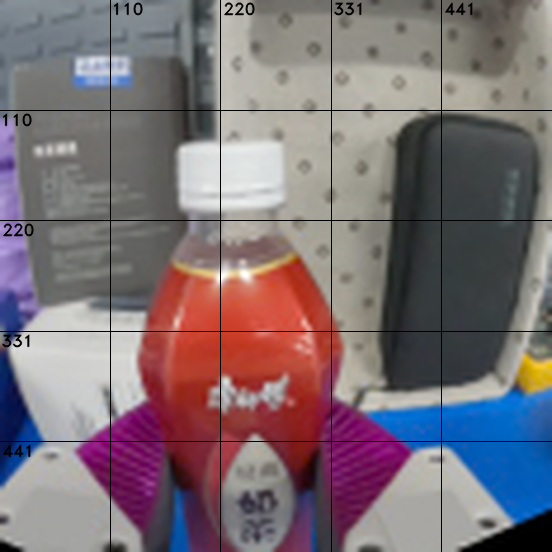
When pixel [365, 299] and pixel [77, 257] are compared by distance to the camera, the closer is pixel [77, 257].
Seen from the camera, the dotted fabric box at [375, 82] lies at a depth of 11.9 inches.
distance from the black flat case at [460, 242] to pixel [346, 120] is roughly 5.3 inches
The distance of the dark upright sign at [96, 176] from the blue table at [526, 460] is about 16.0 inches.
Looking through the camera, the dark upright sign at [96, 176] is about 11.5 inches away.
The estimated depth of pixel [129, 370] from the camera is 10.0 inches.
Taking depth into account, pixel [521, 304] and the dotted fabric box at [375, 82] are 8.7 inches apart.
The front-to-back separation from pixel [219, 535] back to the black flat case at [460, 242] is 5.7 inches.
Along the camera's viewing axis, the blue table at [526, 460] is 9.9 inches out.
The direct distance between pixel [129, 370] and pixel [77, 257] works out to 4.4 inches.
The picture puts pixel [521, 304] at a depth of 11.9 inches.
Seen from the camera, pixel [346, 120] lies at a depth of 12.4 inches.
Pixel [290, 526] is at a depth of 5.2 inches.
